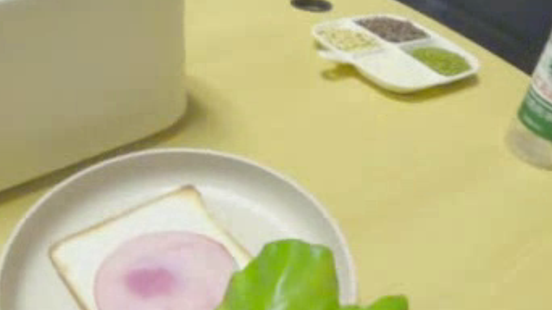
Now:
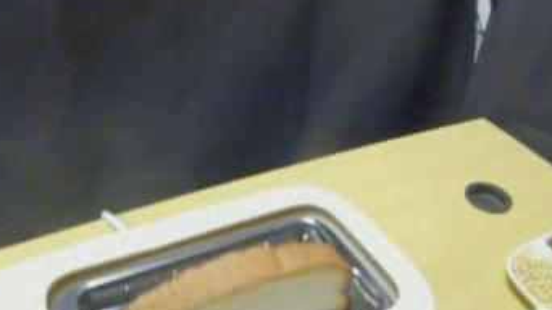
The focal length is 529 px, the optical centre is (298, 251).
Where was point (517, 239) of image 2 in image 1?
[327, 20]
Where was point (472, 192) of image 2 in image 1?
[297, 2]
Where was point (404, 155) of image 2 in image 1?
out of view
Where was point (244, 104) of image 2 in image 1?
out of view
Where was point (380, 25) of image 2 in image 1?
out of view
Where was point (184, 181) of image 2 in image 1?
hidden
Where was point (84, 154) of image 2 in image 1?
out of view
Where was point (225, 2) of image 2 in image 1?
out of view
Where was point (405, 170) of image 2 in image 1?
out of view
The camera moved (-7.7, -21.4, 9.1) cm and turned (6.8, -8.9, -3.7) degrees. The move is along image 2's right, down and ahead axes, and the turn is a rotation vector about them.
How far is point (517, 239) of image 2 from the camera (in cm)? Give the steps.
Same point in image 1: (327, 20)
Lens distortion: too large to triangulate
Estimated depth ≈ 51.4 cm
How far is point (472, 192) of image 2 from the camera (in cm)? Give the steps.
Same point in image 1: (297, 2)
Lens distortion: too large to triangulate
Estimated depth ≈ 57.4 cm
